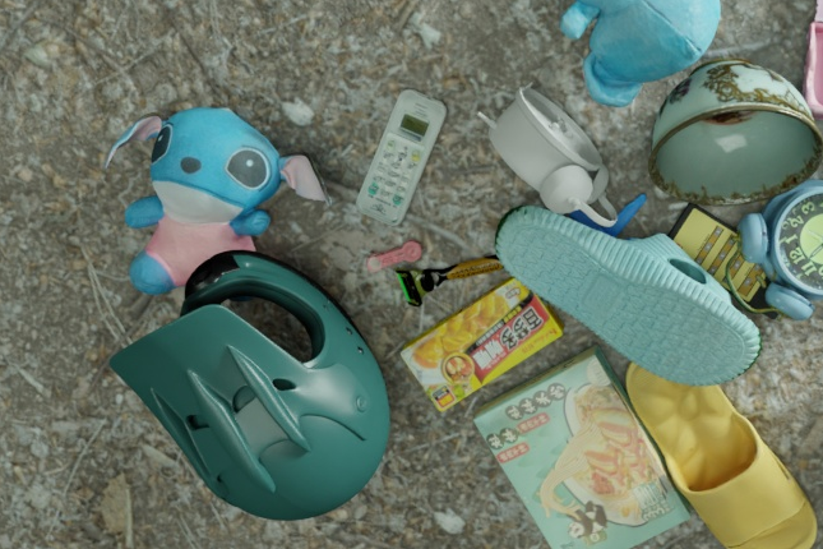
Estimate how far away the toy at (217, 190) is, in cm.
114.2
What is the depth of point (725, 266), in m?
1.15
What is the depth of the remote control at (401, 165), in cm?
115.7
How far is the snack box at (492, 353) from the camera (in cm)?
117.5
